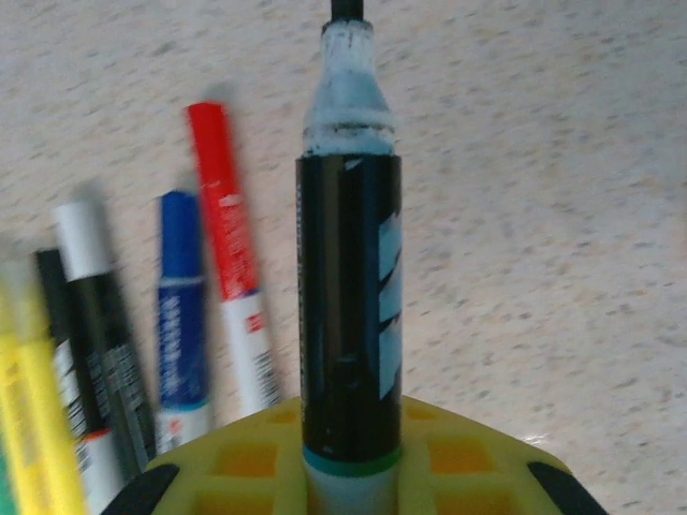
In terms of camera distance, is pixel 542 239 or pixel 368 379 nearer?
pixel 368 379

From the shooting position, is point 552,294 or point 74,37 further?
point 74,37

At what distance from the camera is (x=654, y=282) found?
15.0cm

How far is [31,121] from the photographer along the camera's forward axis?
0.604 feet

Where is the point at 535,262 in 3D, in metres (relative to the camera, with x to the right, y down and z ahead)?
(0.071, 0.000, 0.156)

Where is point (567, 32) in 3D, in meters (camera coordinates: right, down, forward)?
(0.080, -0.083, 0.150)

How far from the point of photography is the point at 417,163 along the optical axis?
0.161 m

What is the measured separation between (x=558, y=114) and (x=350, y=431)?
143 mm

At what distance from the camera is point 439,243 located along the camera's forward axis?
0.161 meters

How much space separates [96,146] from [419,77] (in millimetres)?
139

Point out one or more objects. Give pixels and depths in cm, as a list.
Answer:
- uncapped black pen (349,291): 5.9 cm

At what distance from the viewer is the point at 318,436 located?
6.2 cm

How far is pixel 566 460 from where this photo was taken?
15.9 cm

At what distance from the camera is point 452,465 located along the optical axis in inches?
2.75

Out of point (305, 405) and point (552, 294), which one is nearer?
point (305, 405)

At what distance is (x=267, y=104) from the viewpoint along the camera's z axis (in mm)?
168

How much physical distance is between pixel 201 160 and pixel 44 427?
5.24 inches

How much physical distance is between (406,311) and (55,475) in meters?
0.166
